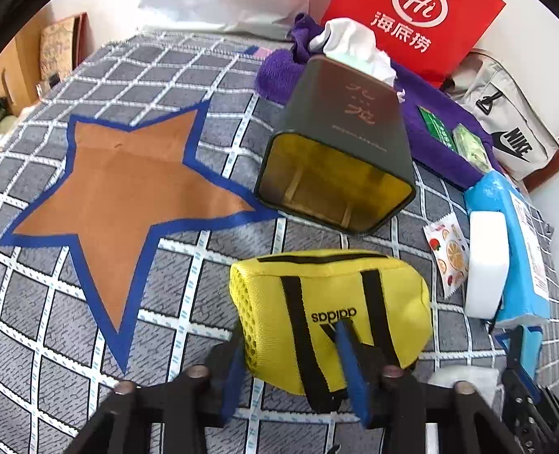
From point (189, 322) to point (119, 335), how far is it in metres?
0.039

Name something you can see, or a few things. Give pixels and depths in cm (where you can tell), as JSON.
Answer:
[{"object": "orange star", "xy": [122, 205], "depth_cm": 13.1}, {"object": "yellow pouch", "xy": [331, 316], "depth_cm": 10.5}, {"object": "checked cover", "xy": [44, 344]}, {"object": "dark open box", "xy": [335, 172], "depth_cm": 12.2}]

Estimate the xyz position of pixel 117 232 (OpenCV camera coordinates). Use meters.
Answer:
(-0.093, 0.000, 0.123)

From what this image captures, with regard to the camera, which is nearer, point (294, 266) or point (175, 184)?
point (294, 266)

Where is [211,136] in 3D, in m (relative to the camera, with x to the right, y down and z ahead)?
(-0.050, -0.068, 0.173)

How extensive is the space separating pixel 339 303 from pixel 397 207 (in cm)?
6.5

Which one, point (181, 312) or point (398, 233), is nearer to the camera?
point (181, 312)

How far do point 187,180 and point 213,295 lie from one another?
75 mm

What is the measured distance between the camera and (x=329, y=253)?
0.126 m

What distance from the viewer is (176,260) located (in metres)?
0.125

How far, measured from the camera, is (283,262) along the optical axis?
0.362 ft

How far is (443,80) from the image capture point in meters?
0.311

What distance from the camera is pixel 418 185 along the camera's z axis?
21.4 cm

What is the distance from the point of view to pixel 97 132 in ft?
0.492

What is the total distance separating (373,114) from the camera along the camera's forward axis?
0.134 metres

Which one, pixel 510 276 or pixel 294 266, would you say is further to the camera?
pixel 510 276

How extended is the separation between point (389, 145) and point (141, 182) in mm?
147

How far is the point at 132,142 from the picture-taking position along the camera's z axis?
15.4 cm
